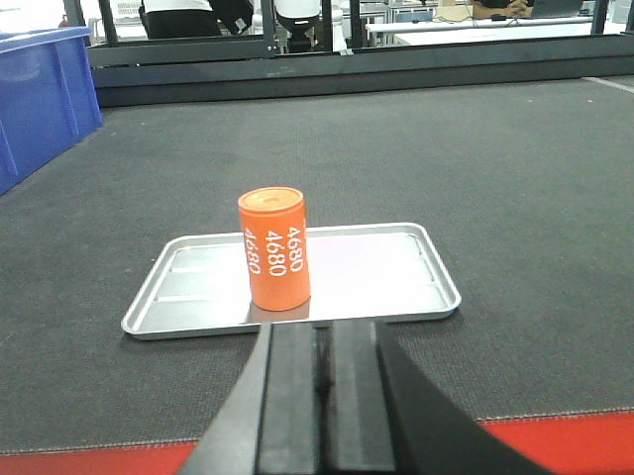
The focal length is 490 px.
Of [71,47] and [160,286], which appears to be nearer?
[160,286]

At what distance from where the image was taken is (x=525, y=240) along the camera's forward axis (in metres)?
0.44

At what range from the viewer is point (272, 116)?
907mm

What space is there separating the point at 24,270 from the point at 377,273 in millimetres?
312

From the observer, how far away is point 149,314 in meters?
0.36

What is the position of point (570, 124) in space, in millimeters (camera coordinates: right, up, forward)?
(380, 148, 747)

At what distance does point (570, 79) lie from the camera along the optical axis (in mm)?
1031

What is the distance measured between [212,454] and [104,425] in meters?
0.24

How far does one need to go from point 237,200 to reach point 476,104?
539 mm

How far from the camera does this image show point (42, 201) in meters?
0.59

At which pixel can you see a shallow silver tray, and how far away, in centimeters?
(395, 272), 39.7 centimeters

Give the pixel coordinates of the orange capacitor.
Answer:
(272, 247)

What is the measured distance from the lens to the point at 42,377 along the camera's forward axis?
0.31 metres

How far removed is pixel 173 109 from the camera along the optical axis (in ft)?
3.30

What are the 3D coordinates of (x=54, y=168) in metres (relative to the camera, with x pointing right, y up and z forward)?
(-0.372, 0.075, 0.696)

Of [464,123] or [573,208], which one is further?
[464,123]

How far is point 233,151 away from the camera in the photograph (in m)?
0.72

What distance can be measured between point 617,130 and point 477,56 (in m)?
0.38

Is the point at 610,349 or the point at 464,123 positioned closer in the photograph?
the point at 610,349
